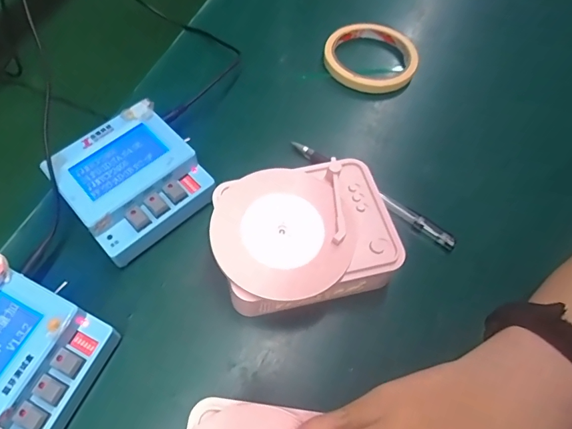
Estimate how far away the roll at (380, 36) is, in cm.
43.9
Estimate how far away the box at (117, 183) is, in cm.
34.4
